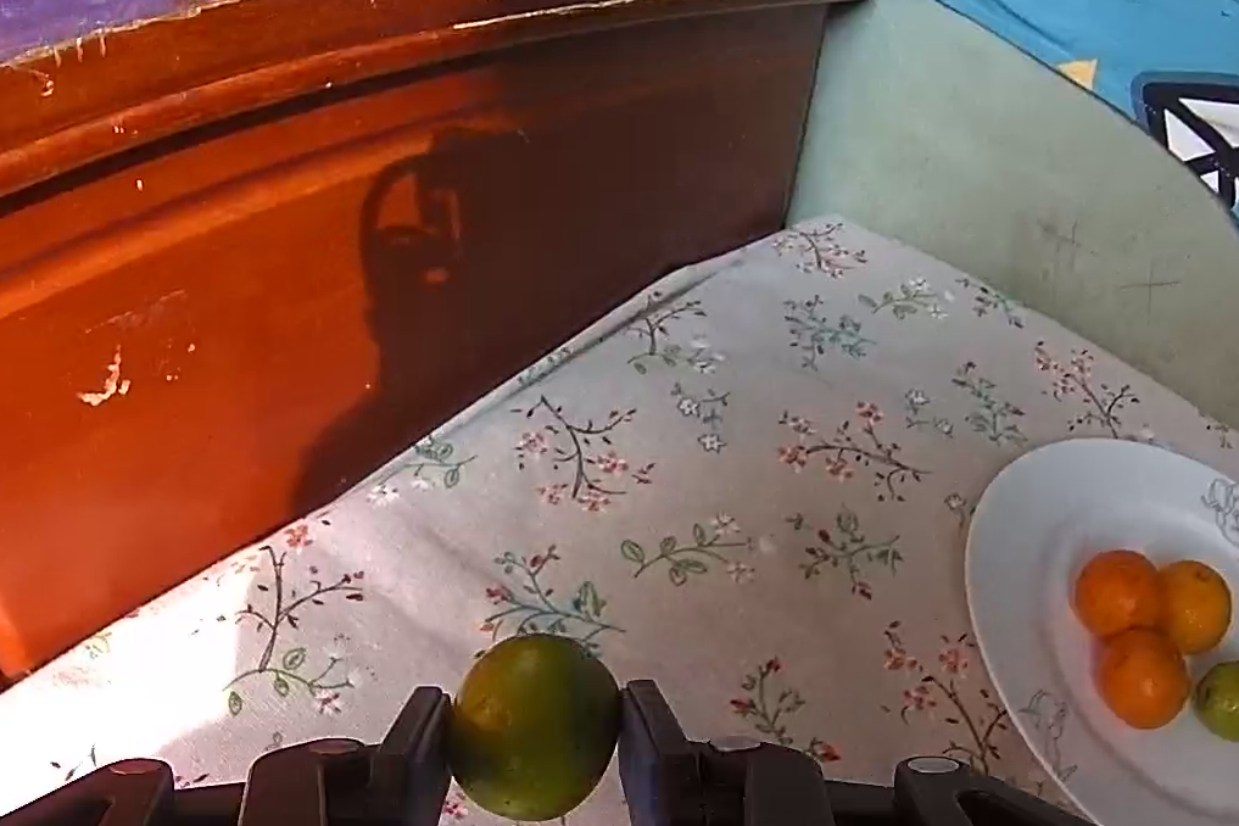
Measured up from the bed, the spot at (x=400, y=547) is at 0.0 cm.
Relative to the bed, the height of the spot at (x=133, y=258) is 10.5 cm.
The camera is 22.2 cm above the bed.
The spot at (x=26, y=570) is 2.8 cm above the bed.
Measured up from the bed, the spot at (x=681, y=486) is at 0.0 cm.
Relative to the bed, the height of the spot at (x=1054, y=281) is 2.8 cm.
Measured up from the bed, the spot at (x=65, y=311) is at 9.9 cm.
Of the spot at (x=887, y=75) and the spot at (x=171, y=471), the spot at (x=887, y=75) is higher.
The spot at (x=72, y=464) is 5.4 cm above the bed.
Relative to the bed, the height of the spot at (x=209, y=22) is 16.5 cm.
